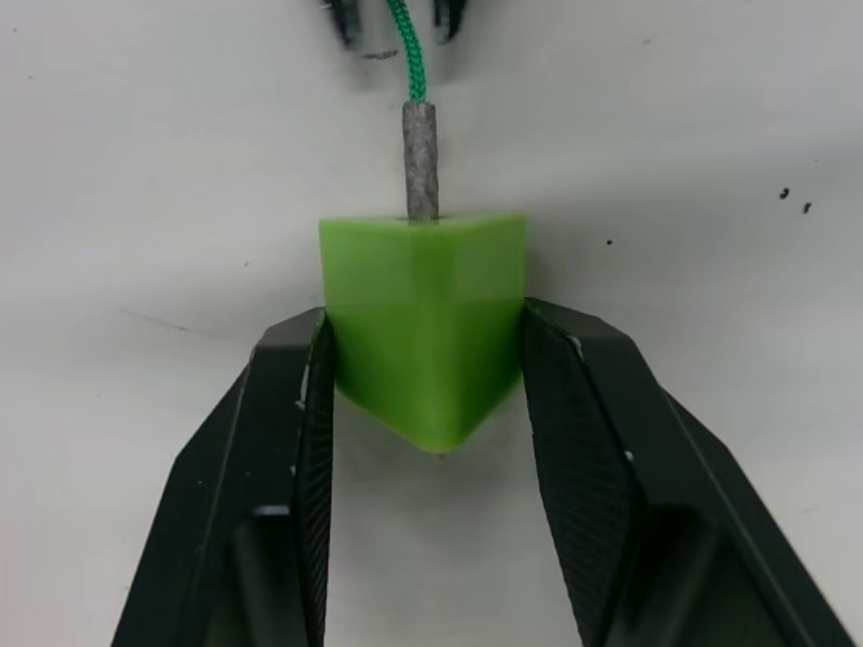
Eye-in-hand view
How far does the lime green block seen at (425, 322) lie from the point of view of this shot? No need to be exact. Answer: Its depth is about 8 cm.
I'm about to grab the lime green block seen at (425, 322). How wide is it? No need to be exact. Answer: It's about 3 cm across.
